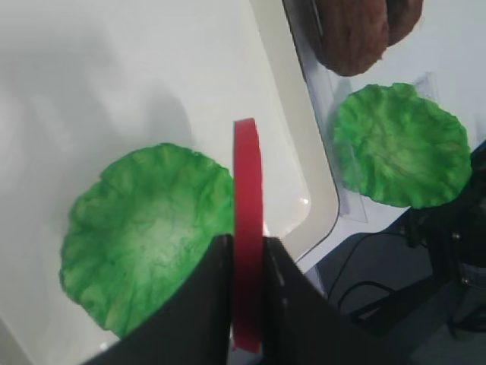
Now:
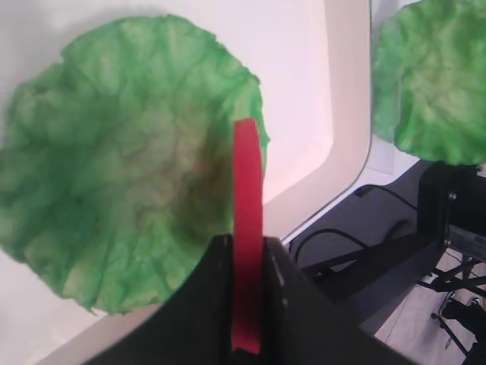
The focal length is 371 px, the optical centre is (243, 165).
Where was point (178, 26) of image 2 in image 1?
[168, 148]
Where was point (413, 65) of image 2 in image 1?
[366, 136]
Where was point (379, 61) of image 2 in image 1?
[336, 137]
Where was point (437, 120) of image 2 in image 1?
[395, 174]
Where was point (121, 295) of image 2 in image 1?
hidden
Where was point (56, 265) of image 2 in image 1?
[101, 306]
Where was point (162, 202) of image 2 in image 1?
[168, 260]
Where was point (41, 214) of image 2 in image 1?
[90, 272]
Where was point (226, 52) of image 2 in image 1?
[202, 157]
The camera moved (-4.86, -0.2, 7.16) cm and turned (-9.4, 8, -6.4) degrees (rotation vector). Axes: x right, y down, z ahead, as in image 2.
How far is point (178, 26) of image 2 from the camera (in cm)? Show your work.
In image 1: (168, 148)
Lens distortion: small
Corrected for the turn = (168, 148) rotated by (9.4, -8, 6.4) degrees = (116, 72)
Shift in x = 116 - 178 = -62 px
Pixels from centre = 116 - 243 = -127 px
Depth = (focal length × move right - pixels from centre × move ahead) / shift = (371 × (-4.86) - (-127) × 7.16) / (-62) = (-1803.06 - (-909.32)) / (-62) = -893.74 / (-62) = 14.4 cm
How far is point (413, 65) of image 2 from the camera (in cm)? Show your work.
In image 1: (366, 136)
Lens distortion: small
Corrected for the turn = (366, 136) rotated by (9.4, -8, 6.4) degrees = (319, 87)
Shift in x = 319 - 413 = -94 px
Pixels from centre = 319 - 243 = 76 px
Depth = (focal length × move right - pixels from centre × move ahead) / shift = (371 × (-4.86) - 76 × 7.16) / (-94) = (-1803.06 - 544.16) / (-94) = -2347.22 / (-94) = 25.0 cm
